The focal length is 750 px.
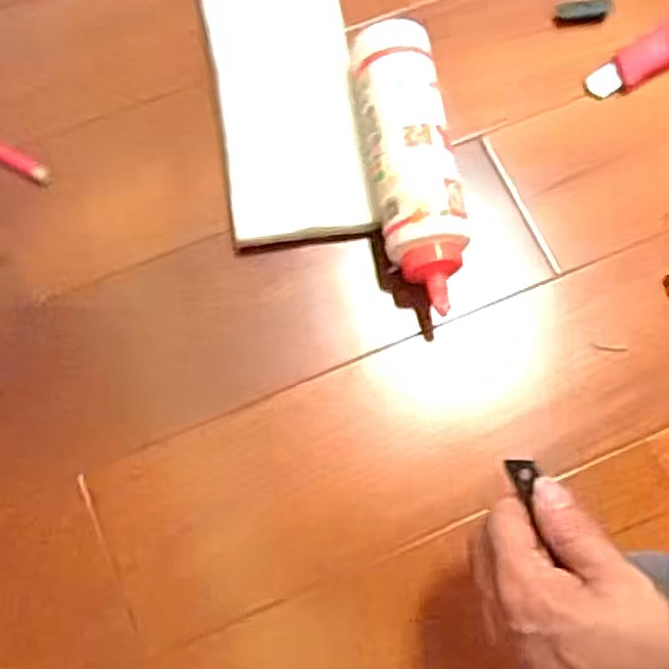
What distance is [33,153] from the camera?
55.2cm

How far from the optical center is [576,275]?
1.802ft

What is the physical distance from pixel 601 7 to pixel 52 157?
45.6 cm

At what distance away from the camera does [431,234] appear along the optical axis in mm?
499

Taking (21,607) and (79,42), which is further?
(79,42)

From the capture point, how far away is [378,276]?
547mm

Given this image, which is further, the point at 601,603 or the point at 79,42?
the point at 79,42

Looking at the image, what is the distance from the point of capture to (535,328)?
537 mm

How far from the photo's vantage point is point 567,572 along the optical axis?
35.0 centimetres

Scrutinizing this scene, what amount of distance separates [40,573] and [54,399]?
113 millimetres

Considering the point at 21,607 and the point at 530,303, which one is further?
the point at 530,303

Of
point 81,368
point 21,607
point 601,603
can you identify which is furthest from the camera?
point 81,368

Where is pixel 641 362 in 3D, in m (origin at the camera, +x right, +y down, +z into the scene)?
(0.216, 0.020, 0.537)

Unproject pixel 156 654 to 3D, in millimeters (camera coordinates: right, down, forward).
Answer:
(-111, 200, 463)

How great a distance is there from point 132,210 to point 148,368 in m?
0.118

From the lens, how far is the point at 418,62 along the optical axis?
1.767 feet

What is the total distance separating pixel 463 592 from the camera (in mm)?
479

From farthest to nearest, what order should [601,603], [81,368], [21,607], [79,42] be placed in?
[79,42], [81,368], [21,607], [601,603]

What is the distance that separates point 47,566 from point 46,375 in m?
0.126

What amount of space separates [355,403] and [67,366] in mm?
199

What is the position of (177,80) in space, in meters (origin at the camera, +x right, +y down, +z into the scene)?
(-0.124, -0.200, 0.592)

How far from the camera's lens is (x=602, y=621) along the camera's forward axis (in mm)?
330

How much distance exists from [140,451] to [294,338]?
0.130m
